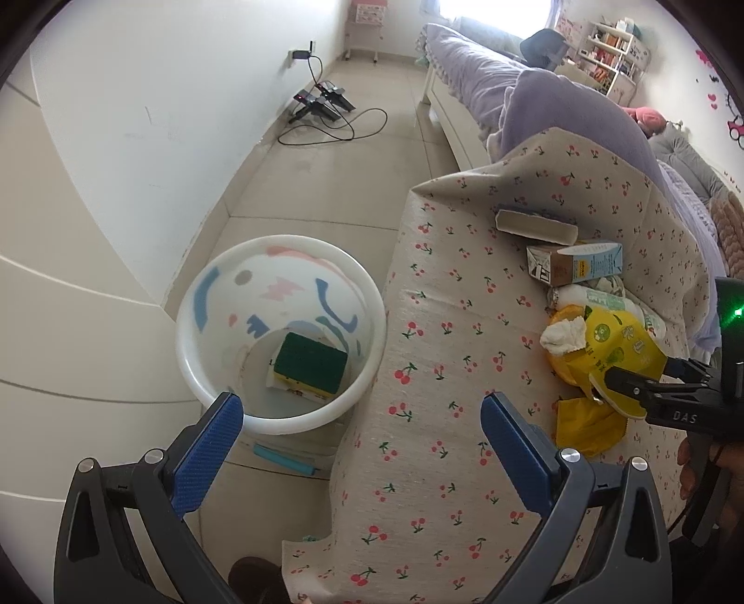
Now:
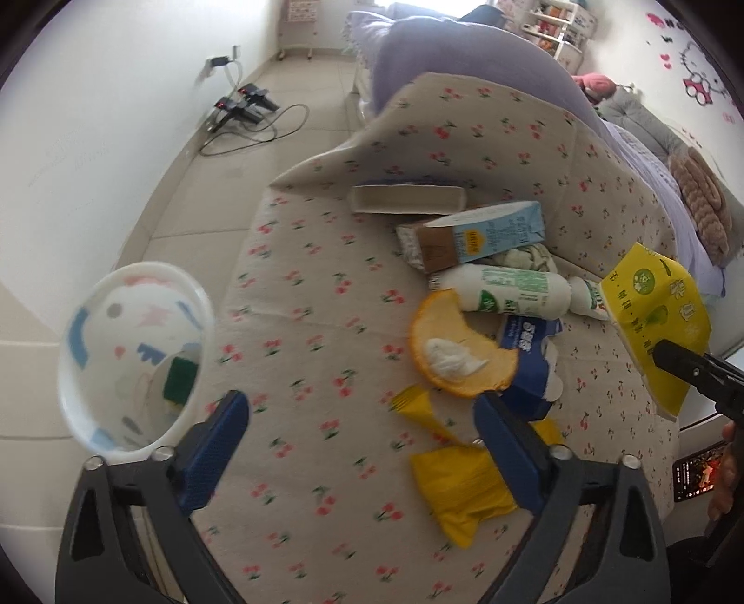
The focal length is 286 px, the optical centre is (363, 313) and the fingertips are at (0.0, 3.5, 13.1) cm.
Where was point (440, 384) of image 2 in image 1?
[557, 368]
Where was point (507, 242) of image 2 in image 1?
[600, 272]
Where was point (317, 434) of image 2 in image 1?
[481, 399]
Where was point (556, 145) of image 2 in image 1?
[637, 202]
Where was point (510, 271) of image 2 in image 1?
[602, 293]
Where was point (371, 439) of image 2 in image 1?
[516, 405]
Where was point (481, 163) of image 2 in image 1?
[586, 208]
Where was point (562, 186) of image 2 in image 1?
[636, 233]
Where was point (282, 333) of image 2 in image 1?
[452, 318]
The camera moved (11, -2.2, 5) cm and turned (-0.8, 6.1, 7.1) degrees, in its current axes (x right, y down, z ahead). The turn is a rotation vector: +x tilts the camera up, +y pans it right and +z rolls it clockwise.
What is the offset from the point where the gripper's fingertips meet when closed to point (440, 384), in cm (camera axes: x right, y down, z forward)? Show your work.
Match in image 1: (557, 368)
Lens distortion: too large to triangulate
Estimated depth ≈ 18.2 cm
Right of the camera ≈ 5.1 cm
Down from the camera ≈ 4.7 cm
Offset = (right, down, depth) - fingertips = (5.1, 4.7, 18.2) - (0.0, 3.5, 13.1) = (5.1, 1.2, 5.1) cm
Would closing now pinch that exact spot? no
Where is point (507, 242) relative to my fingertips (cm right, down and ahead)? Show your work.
Match in image 1: (600, 272)
Lens distortion: too large to triangulate
Estimated depth ≈ 20.4 cm
Right of the camera ≈ 11.5 cm
Down from the camera ≈ -5.7 cm
Offset = (right, down, depth) - fingertips = (11.5, -5.7, 20.4) - (0.0, 3.5, 13.1) = (11.5, -9.2, 7.3) cm
Would closing now pinch that exact spot? no
